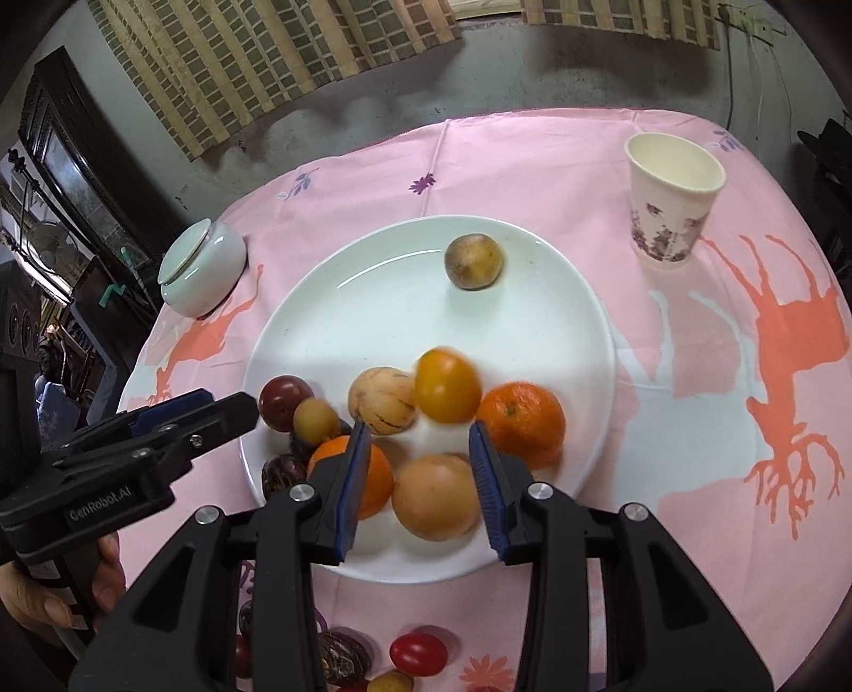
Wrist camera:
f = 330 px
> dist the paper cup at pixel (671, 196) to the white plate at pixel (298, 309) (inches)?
Roughly 11.3 in
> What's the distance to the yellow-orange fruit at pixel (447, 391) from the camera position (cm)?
Roughly 16.9 cm
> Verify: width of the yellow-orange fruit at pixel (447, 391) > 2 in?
Nope
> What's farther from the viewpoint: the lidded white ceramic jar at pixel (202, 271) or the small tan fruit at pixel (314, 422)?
The lidded white ceramic jar
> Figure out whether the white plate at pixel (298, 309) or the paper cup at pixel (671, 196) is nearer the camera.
The paper cup
